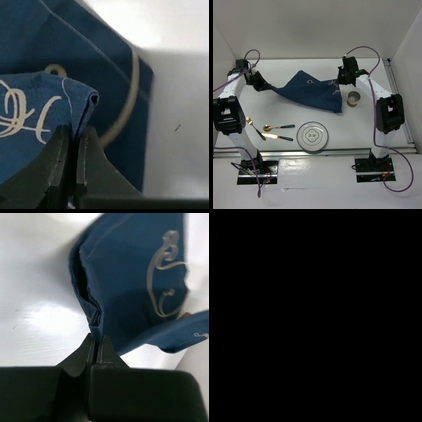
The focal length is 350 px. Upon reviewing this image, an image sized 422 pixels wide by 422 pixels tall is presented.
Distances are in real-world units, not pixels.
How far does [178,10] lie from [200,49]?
3.2 centimetres

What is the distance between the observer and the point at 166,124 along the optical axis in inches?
10.40

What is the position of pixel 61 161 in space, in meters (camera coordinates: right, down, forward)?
(-0.013, 0.017, 0.103)

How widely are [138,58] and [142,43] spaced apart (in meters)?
0.01

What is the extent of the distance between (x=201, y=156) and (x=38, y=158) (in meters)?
0.18

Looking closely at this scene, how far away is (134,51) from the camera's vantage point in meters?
0.26

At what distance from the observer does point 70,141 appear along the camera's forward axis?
0.13 m

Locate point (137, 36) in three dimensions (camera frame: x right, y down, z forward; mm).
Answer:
(24, -50, 258)

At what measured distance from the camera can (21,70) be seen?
0.902 ft

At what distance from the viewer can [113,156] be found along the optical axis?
26.7cm

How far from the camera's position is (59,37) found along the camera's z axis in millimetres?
267

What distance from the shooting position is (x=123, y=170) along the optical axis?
10.59 inches

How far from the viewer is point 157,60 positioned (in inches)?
10.14

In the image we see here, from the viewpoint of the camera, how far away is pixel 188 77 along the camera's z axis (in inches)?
10.02

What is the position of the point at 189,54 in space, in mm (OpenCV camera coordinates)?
(61, -36, 251)
